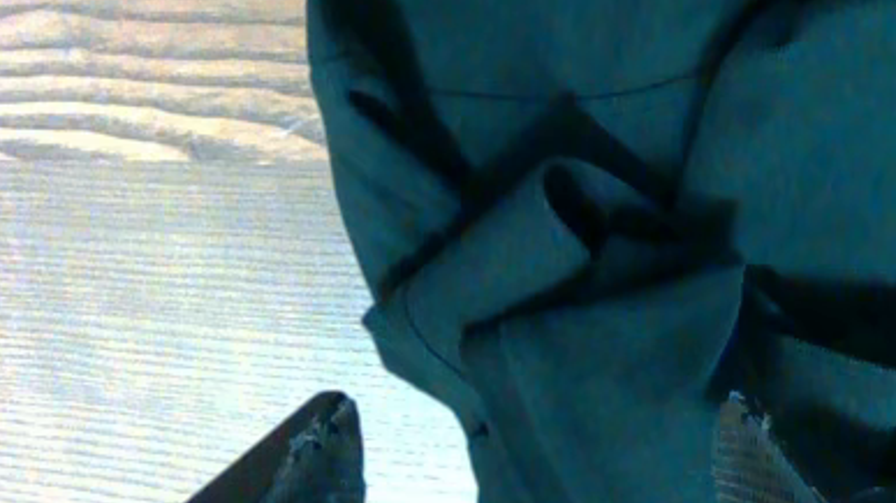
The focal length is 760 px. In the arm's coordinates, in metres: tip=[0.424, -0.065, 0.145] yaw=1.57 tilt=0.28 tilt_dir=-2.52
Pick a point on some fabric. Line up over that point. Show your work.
Fabric: at (783, 158)
Where the gripper would land: (611, 173)
Gap right in the picture ≈ 0.050 m
Gap up in the picture ≈ 0.005 m
Picture right, in the arm's axes = (cos(yaw), sin(yaw)) = (cos(1.57), sin(1.57)) = (0.001, 1.000)
Picture up, in the arm's axes = (-sin(yaw), cos(yaw)) = (-1.000, 0.001)
Move = gap right × picture right + gap up × picture up = 0.050 × (0.001, 1.000) + 0.005 × (-1.000, 0.001) = (-0.005, 0.050) m
Goal = tip + move = (0.424, -0.065) + (-0.005, 0.050) = (0.419, -0.015) m
Length of the move = √((-0.005)² + 0.050²) = 0.050 m
Lined up already (within 0.02 m)? 0.050 ≥ 0.02, so no
